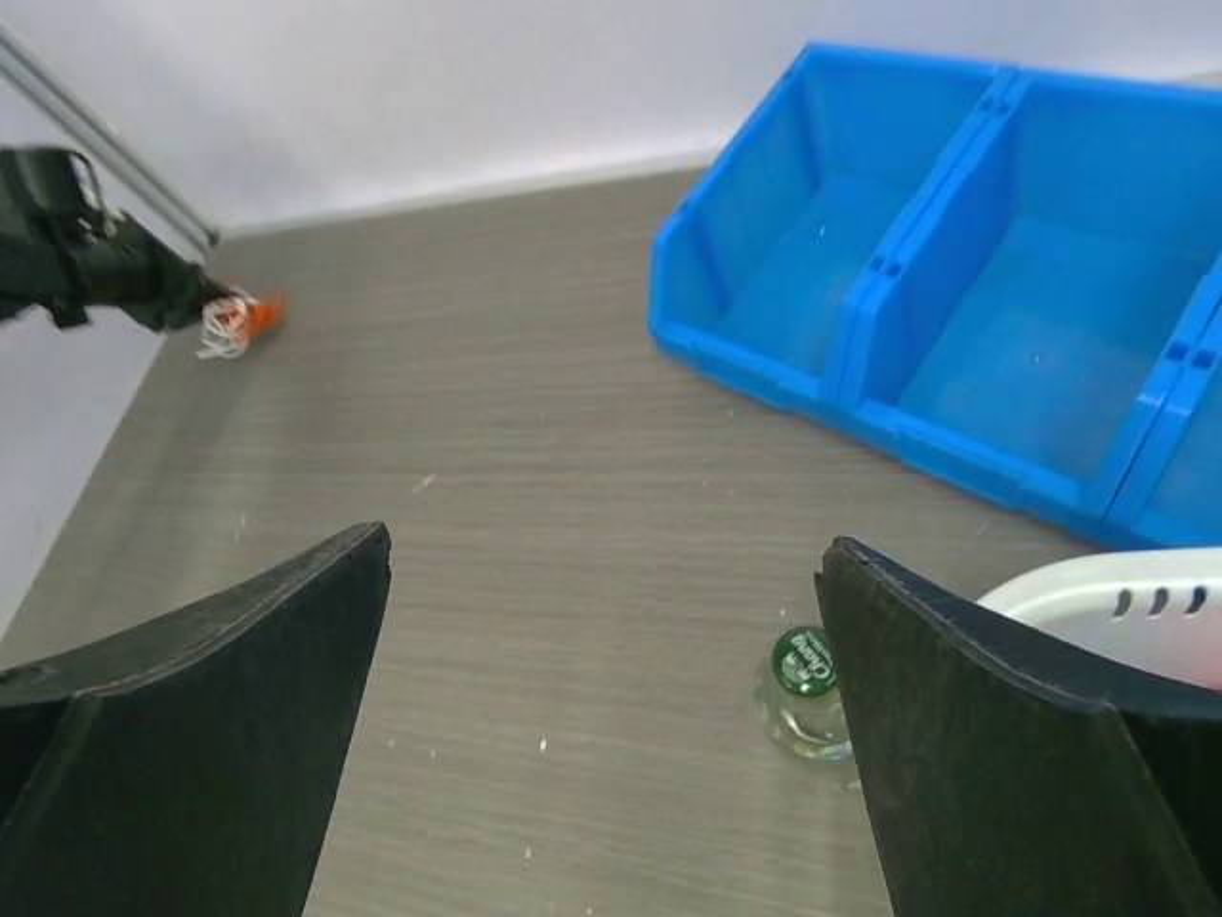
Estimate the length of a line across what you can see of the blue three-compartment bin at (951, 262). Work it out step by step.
Physical size ≈ 26.2 cm
Edge pixels: (928, 469), (976, 63)
Size in pixels = √((976 − 928)² + (469 − 63)²) = 409 px
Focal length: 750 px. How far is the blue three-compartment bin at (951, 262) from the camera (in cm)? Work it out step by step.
Distance = focal length × physical size / size in pixels = 750 × 26.2 / 409 = 48.0 cm
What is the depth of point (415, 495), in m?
0.61
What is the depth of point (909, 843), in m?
0.10
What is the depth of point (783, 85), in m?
0.53
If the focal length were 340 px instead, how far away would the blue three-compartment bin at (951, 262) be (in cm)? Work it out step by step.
Distance = focal length × physical size / size in pixels = 340 × 26.2 / 409 = 21.8 cm
